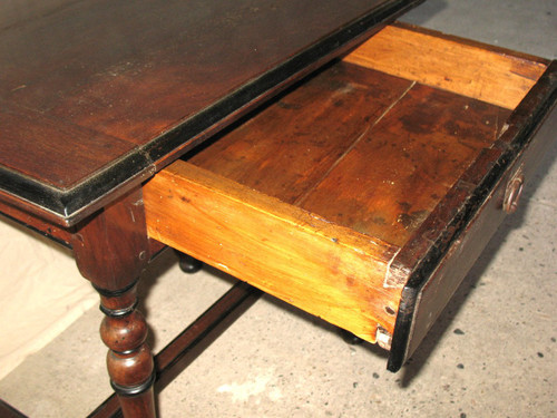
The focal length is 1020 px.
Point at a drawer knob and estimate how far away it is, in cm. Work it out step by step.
Position in the image: (512, 193)
Edge pixels: (508, 213), (519, 172)
Size in the image = √((519 - 508)² + (213 - 172)²) = 42 px
Physical size ≈ 5.3 cm
Distance = focal length × physical size / size in the image = 1020 × 5.3 / 42 = 128.7 cm
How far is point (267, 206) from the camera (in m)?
1.127
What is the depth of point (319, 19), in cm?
142.2
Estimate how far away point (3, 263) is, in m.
1.708
